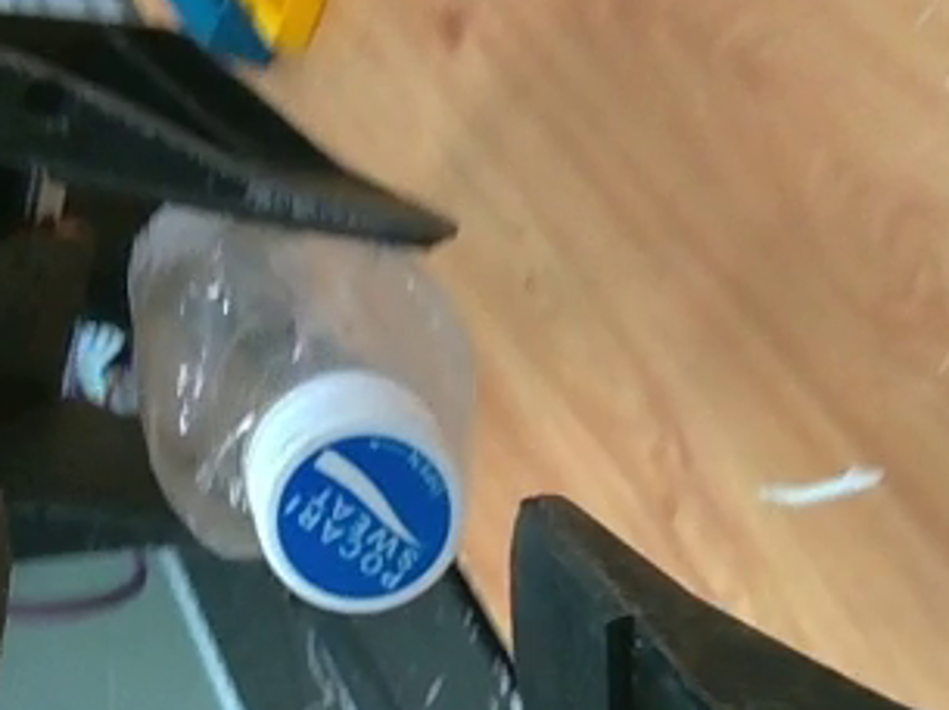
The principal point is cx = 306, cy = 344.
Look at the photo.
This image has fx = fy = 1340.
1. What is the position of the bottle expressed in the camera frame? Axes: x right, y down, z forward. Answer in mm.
(0, 5, 207)
